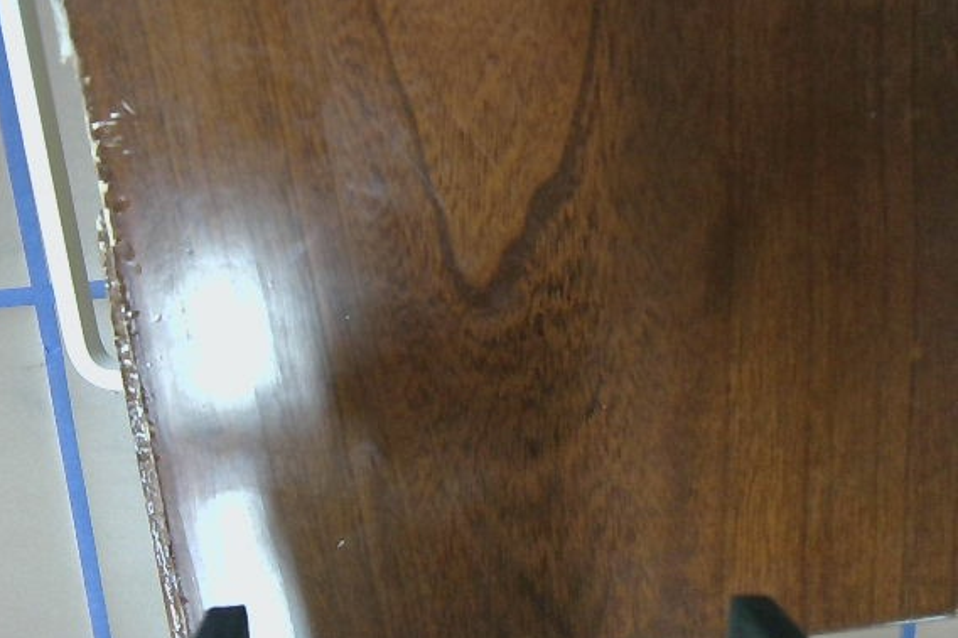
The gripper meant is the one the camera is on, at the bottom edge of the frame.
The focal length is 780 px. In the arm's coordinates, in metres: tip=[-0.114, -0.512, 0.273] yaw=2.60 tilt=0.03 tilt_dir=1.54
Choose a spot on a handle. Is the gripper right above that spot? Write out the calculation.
Handle: pixel (78, 309)
Going straight down, the gripper lands at: (463, 499)
Offset right in the image ≈ -0.138 m
Offset up in the image ≈ 0.052 m
Image right, in the arm's axes = (cos(yaw), sin(yaw)) = (cos(2.60), sin(2.60)) = (-0.857, 0.516)
Image up, in the arm's axes = (-sin(yaw), cos(yaw)) = (-0.516, -0.857)
Move = offset right · image right + offset up · image up = -0.138 · (-0.857, 0.516) + 0.052 · (-0.516, -0.857) = (0.091, -0.116) m
New position = tip + move = (-0.114, -0.512) + (0.091, -0.116) = (-0.023, -0.628) m
Distance to move = √(0.091² + (-0.116)²) = 0.147 m
Lined up (within 0.02 m)? 0.147 ≥ 0.02, so no
